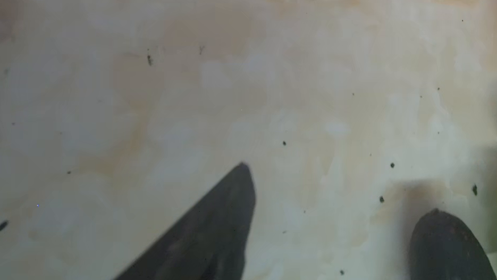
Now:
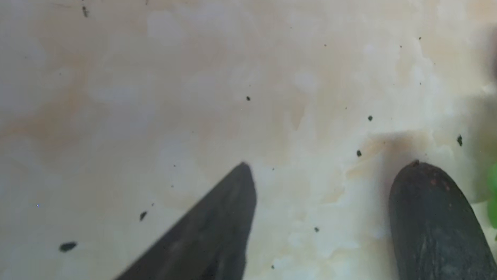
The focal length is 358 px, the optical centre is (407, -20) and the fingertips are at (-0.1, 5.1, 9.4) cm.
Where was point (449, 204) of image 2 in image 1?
[466, 252]
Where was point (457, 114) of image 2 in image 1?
[472, 163]
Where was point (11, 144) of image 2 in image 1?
[83, 180]
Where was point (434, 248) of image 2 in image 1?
out of view
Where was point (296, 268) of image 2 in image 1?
out of view
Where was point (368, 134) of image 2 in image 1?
[390, 181]
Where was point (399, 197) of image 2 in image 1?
[419, 244]
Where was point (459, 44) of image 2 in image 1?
[475, 96]
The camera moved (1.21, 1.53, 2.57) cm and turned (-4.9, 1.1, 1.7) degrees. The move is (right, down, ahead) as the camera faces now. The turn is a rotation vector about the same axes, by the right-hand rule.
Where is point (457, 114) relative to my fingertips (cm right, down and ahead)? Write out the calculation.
In image 1: (472, 163)
Lens distortion: small, but non-square pixels can throw off triangulation
Estimated depth ~ 25.7 cm
Right of the camera ~ 3.6 cm
Down from the camera ~ 9.0 cm
From the fingertips = (right, down, depth) - fingertips = (3.6, 9.0, 25.7) - (-0.1, 5.1, 9.4) = (3.7, 3.9, 16.3) cm
Would closing now pinch that exact spot? no
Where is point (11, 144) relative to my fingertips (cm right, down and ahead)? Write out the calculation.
In image 1: (83, 180)
Lens distortion: small
Without the rotation = (83, 180) rotated by (4.9, -1.1, -1.7) degrees = (90, 154)
Disparity in x = 90 - 11 = 79 px
Pixels from centre = 90 - 407 = -317 px
Depth = (focal length * move right - pixels from centre * move ahead) / disparity = (358 * 1.21 - (-317) * 2.57) / 79 = (433.18 - (-814.69)) / 79 = 1247.87 / 79 = 15.8 cm
Right of the camera ~ -17.5 cm
Down from the camera ~ 6.8 cm
From the fingertips = (right, down, depth) - fingertips = (-17.5, 6.8, 15.8) - (-0.1, 5.1, 9.4) = (-17.4, 1.7, 6.4) cm
Would closing now pinch that exact spot? no
